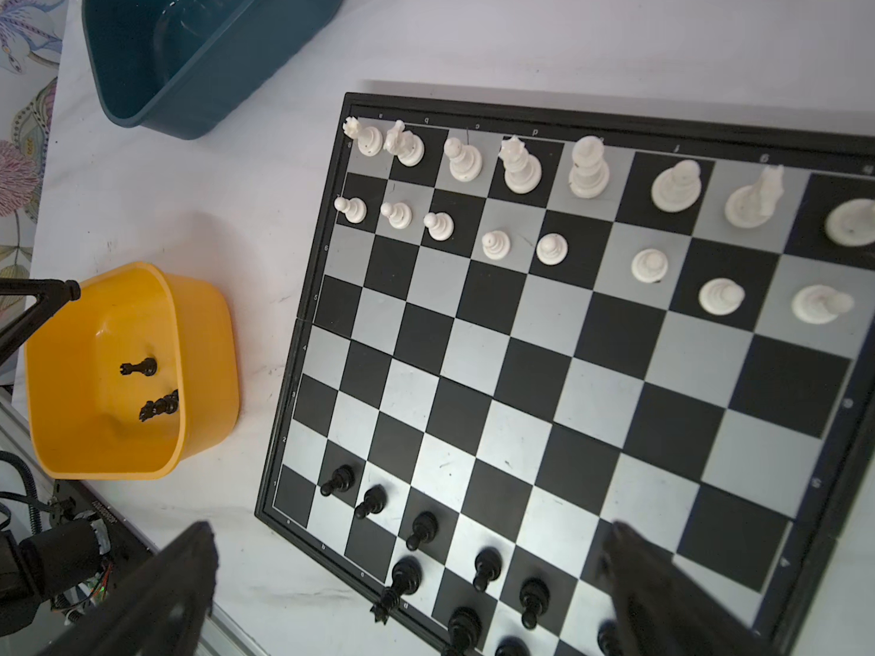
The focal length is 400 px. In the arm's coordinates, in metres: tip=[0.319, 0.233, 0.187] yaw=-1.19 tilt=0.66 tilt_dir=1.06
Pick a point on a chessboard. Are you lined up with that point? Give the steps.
Chessboard: at (517, 398)
Spot straight below the gripper: (517, 418)
Error right in the picture: about 0.000 m
Error up in the picture: about 0.012 m
Picture right, in the arm's axes = (cos(yaw), sin(yaw)) = (cos(-1.19), sin(-1.19)) = (0.372, -0.928)
Picture up, in the arm's axes = (-sin(yaw), cos(yaw)) = (0.928, 0.372)
Move = error right * picture right + error up * picture up = 0.000 * (0.372, -0.928) + 0.012 * (0.928, 0.372) = (0.011, 0.004) m
New position = tip + move = (0.319, 0.233) + (0.011, 0.004) = (0.330, 0.237) m
Distance to move = sqrt(0.011^2 + 0.004^2) = 0.012 m
Lined up (within 0.02 m)? 0.012 < 0.02, so yes
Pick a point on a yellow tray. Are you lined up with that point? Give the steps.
Yellow tray: at (142, 314)
Spot straight below the gripper: (517, 418)
Error right in the picture: about -0.391 m
Error up in the picture: about 0.065 m
Picture right, in the arm's axes = (cos(yaw), sin(yaw)) = (cos(-1.19), sin(-1.19)) = (0.372, -0.928)
Picture up, in the arm's axes = (-sin(yaw), cos(yaw)) = (0.928, 0.372)
Move = error right * picture right + error up * picture up = -0.391 * (0.372, -0.928) + 0.065 * (0.928, 0.372) = (-0.085, 0.387) m
New position = tip + move = (0.319, 0.233) + (-0.085, 0.387) = (0.234, 0.620) m
Distance to move = sqrt((-0.085)^2 + 0.387^2) = 0.396 m
Lined up (within 0.02 m)? 0.396 >= 0.02, so no
